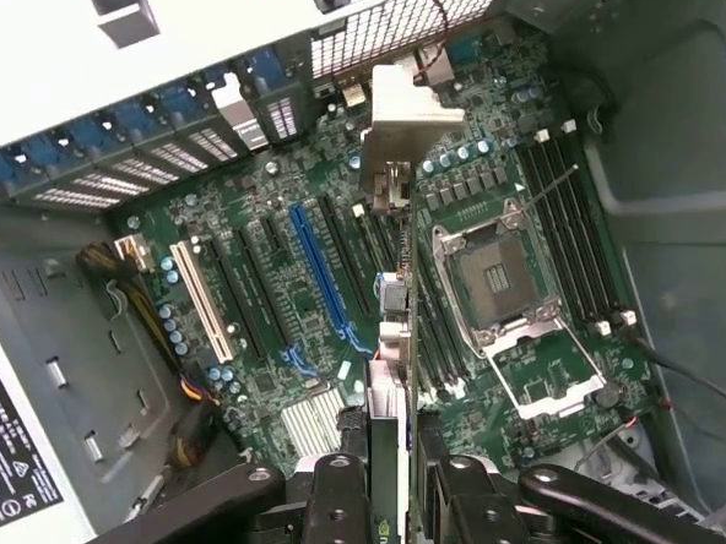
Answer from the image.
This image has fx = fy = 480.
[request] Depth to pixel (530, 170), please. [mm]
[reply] 343 mm
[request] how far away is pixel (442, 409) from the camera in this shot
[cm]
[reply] 35.3 cm
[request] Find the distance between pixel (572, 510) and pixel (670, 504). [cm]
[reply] 35.2 cm
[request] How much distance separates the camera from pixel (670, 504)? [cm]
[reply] 35.6 cm
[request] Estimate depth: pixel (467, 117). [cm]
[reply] 34.0 cm
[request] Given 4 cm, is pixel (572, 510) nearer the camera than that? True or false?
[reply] false
